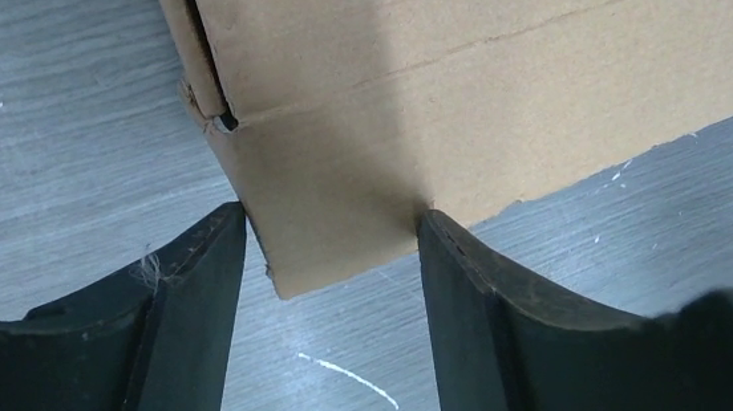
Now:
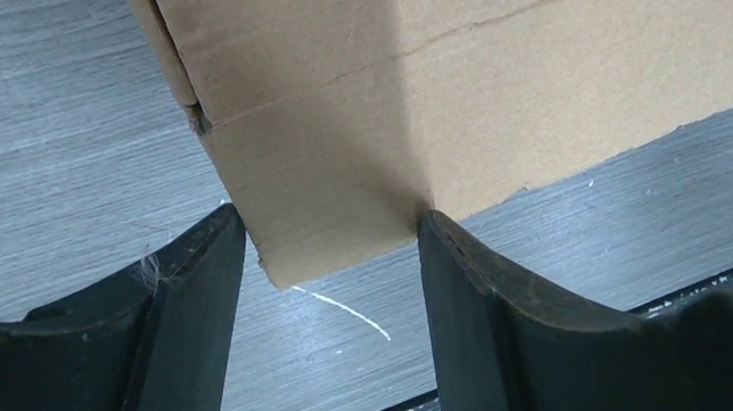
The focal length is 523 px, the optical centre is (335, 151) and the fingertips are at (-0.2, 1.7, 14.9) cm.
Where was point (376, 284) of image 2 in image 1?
[383, 348]
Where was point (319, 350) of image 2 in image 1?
out of view
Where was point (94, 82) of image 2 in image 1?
[99, 148]
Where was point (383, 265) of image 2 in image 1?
[390, 327]
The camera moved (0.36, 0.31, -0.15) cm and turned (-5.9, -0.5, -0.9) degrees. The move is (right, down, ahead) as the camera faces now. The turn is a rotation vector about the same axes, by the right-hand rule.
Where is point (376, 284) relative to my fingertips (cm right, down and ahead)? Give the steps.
Same point in image 1: (383, 348)
Lens distortion: small
With the camera's turn undone = (383, 348) rotated by (5.9, 0.5, 0.9) degrees = (383, 289)
Parallax in x = 383 − 376 = 7 px, too small to triangulate
Estimated depth ≈ 27.3 cm
Right of the camera = (x − centre x) × depth / focal length = (376 − 335) × 27.3 / 523 = 2.1 cm
Down from the camera = (y − centre y) × depth / focal length = (284 − 151) × 27.3 / 523 = 6.9 cm
From the fingertips = (right, down, depth) − fingertips = (2.1, 6.9, 27.3) − (-0.2, 1.7, 14.9) = (2.3, 5.2, 12.4) cm
Would the fingertips close on that exact spot? no
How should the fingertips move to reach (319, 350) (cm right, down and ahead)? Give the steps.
Same point in image 1: out of view, so can't triangulate
Estimated depth ≈ 28.3 cm
Right of the camera = (x − centre x) × depth / focal length = (319 − 335) × 28.3 / 523 = -0.9 cm
Down from the camera = (y − centre y) × depth / focal length = (350 − 151) × 28.3 / 523 = 10.8 cm
From the fingertips = (right, down, depth) − fingertips = (-0.9, 10.8, 28.3) − (-0.2, 1.7, 14.9) = (-0.7, 9.1, 13.4) cm
Would the fingertips close on that exact spot? no
